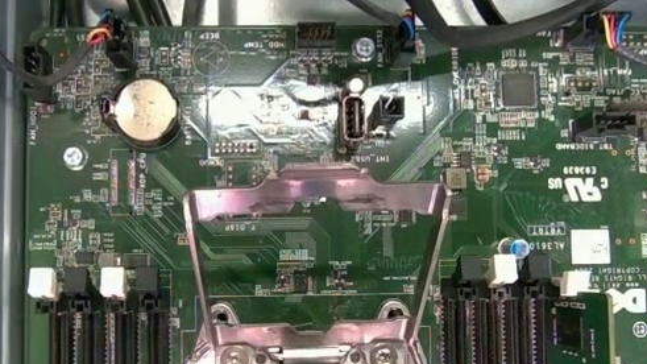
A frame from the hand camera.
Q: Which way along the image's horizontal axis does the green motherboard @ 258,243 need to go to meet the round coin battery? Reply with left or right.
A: Left.
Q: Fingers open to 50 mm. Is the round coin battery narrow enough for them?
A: Yes.
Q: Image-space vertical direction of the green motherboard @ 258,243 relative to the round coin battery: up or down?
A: Down.
